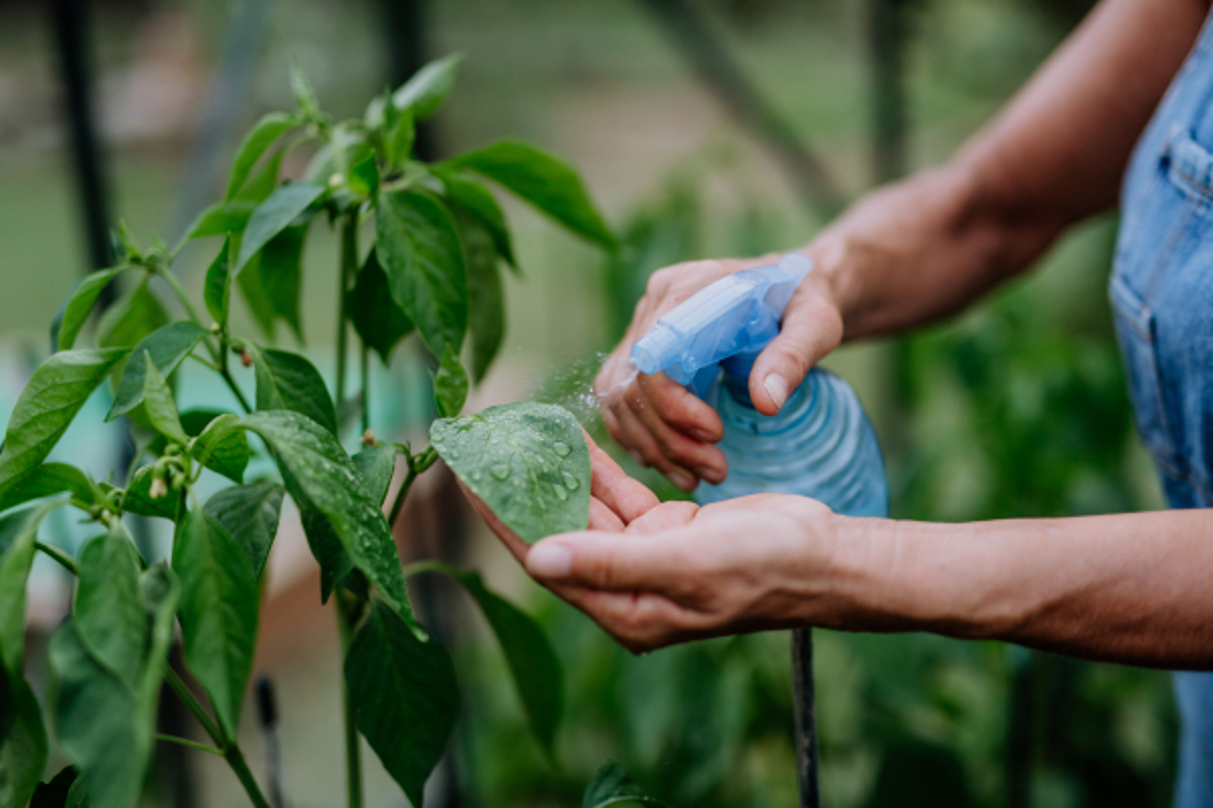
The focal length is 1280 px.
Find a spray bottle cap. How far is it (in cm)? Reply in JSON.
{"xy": [720, 322], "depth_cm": 65.9}
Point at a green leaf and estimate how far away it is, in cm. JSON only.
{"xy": [217, 613], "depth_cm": 52.6}
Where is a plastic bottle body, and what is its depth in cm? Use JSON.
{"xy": [803, 449], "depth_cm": 69.3}
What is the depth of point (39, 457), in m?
0.586
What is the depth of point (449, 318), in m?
0.689
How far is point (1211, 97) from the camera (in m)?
0.747
